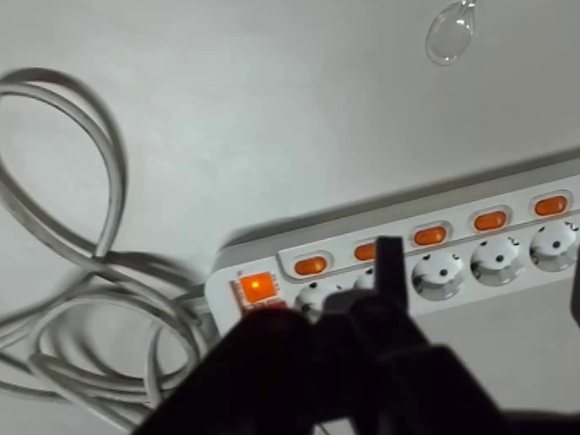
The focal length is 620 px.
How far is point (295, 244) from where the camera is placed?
429 mm

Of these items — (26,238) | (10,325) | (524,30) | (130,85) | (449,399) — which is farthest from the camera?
(10,325)

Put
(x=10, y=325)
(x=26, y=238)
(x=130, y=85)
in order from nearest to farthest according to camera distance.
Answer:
(x=130, y=85), (x=26, y=238), (x=10, y=325)

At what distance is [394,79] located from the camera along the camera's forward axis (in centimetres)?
40.9

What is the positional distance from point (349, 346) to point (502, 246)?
34.2 centimetres

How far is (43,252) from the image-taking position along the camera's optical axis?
477 millimetres

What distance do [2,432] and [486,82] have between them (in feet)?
1.545

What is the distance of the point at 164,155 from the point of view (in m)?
0.442

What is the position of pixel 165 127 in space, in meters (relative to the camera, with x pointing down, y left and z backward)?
(-0.060, 0.082, -0.433)

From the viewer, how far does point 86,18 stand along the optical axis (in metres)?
0.407

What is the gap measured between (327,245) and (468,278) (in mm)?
102

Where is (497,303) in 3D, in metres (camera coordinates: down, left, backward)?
(0.069, -0.165, -0.475)

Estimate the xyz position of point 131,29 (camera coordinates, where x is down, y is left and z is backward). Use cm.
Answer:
(-11.8, 9.8, -40.8)

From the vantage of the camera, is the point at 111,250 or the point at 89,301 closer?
the point at 89,301

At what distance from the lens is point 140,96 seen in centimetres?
42.6

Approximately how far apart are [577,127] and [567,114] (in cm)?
1.3

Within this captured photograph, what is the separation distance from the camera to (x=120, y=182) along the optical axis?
44.4cm

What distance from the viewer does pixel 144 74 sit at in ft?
1.375

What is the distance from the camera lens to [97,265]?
0.463 m

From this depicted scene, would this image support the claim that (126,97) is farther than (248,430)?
Yes

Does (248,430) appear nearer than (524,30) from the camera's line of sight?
Yes

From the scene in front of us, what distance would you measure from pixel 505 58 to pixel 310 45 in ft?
0.428

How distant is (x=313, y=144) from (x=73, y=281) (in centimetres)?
20.6
